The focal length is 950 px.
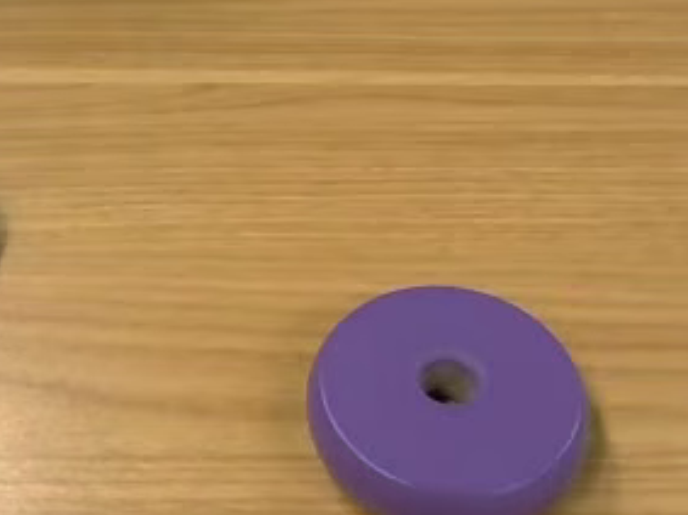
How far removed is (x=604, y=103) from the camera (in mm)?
408

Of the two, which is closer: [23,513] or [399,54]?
[23,513]

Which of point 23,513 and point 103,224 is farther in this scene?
point 103,224

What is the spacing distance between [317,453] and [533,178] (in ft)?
0.49

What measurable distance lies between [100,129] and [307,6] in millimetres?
136

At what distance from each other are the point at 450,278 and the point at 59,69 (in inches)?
8.08

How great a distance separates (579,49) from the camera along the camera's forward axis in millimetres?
440

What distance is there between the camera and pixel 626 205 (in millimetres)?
358

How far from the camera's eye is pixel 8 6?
451 millimetres

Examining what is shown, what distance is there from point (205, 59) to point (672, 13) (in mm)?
237

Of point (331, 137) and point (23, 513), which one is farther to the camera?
point (331, 137)

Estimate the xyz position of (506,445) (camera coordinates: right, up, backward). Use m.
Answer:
(0.042, -0.048, -0.255)

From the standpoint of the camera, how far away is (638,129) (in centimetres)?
39.5

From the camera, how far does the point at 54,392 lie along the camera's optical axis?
286 millimetres

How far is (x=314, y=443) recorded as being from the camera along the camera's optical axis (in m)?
0.26

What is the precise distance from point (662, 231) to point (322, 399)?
156 mm

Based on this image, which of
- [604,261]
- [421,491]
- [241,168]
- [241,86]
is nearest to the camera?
[421,491]

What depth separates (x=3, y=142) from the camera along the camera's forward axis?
372 millimetres

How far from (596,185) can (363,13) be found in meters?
0.16

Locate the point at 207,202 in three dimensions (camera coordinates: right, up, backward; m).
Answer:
(-0.050, 0.021, -0.350)

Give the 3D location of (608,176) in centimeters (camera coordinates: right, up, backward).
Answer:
(10.3, 3.2, -37.0)

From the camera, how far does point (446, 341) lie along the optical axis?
28.0cm

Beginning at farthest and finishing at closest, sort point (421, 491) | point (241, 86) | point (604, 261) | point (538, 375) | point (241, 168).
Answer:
point (241, 86), point (241, 168), point (604, 261), point (538, 375), point (421, 491)
